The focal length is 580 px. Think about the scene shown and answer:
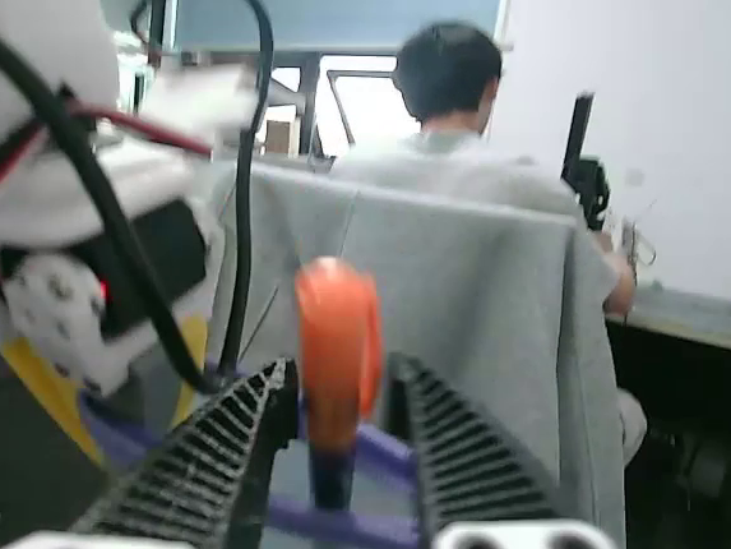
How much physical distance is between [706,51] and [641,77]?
0.601 feet

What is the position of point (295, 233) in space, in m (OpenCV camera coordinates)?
(-0.079, -0.046, 0.643)

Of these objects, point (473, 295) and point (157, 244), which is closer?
point (157, 244)

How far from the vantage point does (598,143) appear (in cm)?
191.5

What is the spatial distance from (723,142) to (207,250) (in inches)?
78.19

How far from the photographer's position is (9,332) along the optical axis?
0.454 feet

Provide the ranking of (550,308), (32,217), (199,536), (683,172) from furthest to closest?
(683,172), (550,308), (32,217), (199,536)

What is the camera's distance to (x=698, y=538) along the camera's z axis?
125.6 centimetres

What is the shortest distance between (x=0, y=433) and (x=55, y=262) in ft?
1.429

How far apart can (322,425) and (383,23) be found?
2325 mm

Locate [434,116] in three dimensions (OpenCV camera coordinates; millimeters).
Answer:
(100, -229, 842)

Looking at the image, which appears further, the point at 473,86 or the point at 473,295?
the point at 473,86

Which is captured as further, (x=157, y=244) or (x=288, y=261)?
(x=288, y=261)

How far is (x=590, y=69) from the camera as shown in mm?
1917

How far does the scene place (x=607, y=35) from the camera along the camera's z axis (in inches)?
74.19

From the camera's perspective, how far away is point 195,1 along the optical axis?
2688 mm

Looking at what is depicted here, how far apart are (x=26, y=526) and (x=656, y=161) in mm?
1925

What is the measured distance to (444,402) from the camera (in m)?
0.106

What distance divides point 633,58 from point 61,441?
194.8 centimetres

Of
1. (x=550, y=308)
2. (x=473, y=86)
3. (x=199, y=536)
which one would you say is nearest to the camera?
(x=199, y=536)

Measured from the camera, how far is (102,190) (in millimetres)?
108

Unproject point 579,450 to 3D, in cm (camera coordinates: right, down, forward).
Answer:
(20.5, 16.8, 56.5)

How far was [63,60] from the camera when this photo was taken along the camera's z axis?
11.9 centimetres
